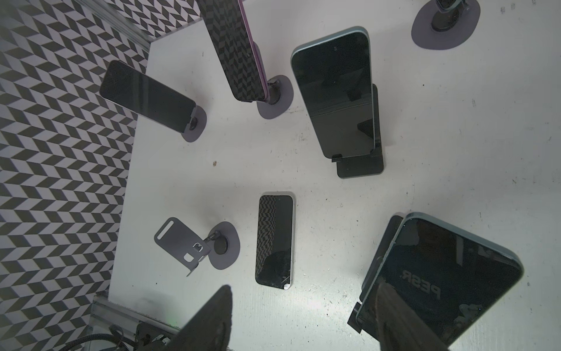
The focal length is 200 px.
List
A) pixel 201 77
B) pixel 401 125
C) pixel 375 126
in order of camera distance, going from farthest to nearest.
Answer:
pixel 201 77 > pixel 401 125 > pixel 375 126

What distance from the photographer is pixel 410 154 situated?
0.930ft

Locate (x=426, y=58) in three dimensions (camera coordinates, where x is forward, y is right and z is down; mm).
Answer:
(292, 188, -179)

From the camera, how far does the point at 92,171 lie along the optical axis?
1.738 feet

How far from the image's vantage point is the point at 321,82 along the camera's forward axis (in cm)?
19.5

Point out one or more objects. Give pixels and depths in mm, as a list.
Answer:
- phone stand (176, 243): 326 mm
- table (425, 188): 270 mm

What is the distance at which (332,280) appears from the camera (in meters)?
0.303

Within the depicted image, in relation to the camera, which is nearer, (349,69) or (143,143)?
(349,69)

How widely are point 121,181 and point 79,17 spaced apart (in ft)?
1.310

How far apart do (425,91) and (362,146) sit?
5.09 inches

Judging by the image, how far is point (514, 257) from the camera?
12.0 centimetres

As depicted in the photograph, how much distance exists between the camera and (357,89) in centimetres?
19.8

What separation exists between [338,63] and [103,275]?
0.771 m

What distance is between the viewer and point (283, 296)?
0.331 meters

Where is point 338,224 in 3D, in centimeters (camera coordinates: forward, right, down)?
(31.1, 6.1, 5.9)

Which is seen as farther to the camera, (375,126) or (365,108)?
(375,126)

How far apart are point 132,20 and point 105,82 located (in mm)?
344

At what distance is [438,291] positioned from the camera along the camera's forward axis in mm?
149
